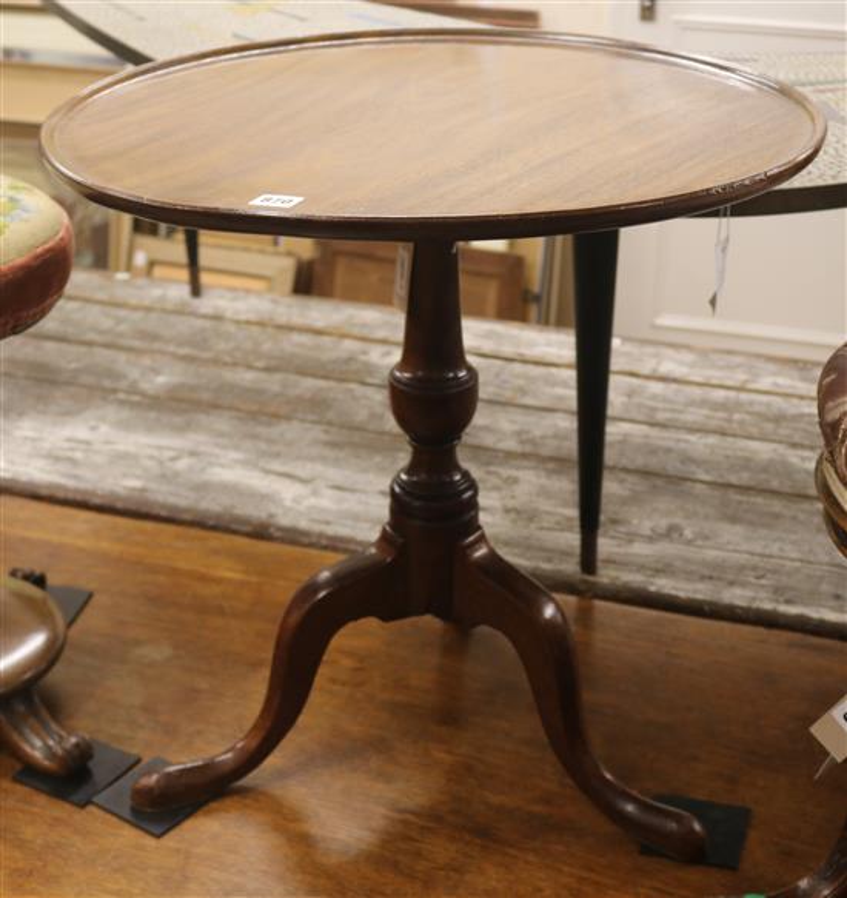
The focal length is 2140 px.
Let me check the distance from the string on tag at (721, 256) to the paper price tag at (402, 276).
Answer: 0.3 m
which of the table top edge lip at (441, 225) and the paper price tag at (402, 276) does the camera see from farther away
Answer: the paper price tag
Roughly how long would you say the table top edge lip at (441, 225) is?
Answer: 0.7 m
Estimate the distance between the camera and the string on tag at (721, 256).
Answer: 2.0 m
